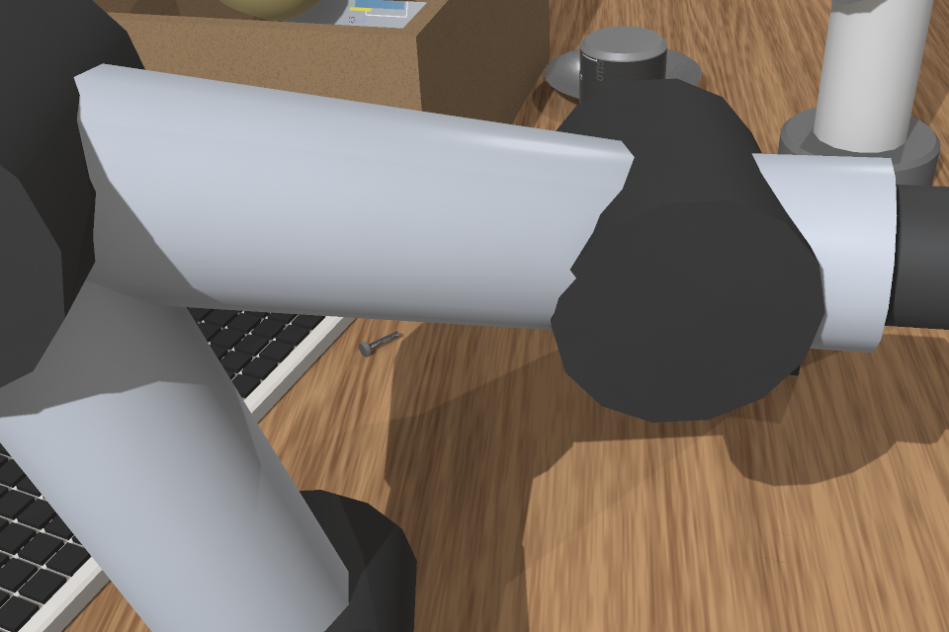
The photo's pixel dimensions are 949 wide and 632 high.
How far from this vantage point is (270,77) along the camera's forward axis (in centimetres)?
75.4

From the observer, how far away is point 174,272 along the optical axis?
28.3 cm

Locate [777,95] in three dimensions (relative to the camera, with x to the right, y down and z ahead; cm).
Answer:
(28.6, -20.8, 101.6)

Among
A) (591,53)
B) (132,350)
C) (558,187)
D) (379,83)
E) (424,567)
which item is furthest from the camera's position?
(591,53)

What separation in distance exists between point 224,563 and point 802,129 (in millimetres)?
682

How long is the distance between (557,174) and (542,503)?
0.302m

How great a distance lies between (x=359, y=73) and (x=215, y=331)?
0.653ft

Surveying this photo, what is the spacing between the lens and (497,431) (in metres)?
0.637

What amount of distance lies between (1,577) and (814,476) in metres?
0.429

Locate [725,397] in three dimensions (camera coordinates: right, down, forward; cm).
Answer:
(8.2, 2.7, 35.2)

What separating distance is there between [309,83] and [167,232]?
49.4 cm

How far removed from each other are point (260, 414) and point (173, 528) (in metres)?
0.339

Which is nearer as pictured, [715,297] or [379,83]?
[715,297]

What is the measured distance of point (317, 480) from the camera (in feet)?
1.999

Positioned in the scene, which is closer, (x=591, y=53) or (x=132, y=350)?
(x=132, y=350)

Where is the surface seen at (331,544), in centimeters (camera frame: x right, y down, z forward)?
(-5.0, 8.0, 37.5)

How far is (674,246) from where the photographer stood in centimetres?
32.0

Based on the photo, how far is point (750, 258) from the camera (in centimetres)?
32.2

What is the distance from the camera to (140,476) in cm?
30.4

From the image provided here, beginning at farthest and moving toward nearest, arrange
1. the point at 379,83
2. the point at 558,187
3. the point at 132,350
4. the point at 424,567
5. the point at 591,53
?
the point at 591,53 → the point at 379,83 → the point at 424,567 → the point at 558,187 → the point at 132,350

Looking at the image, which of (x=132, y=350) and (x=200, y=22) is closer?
(x=132, y=350)

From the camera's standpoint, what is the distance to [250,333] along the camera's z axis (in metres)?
0.708

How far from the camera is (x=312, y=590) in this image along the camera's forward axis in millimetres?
354
